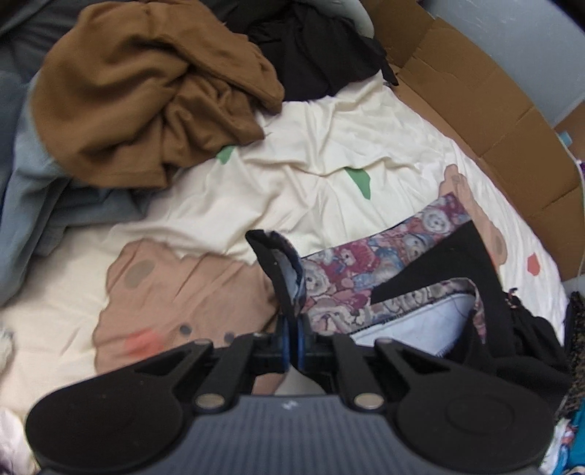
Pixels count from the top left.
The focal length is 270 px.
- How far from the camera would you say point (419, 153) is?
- 0.380 m
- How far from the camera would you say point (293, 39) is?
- 0.300 m
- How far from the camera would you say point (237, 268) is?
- 0.225 m
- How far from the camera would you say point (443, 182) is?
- 0.374 m
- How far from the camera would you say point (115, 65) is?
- 0.135 m
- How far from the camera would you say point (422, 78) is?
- 0.504 m
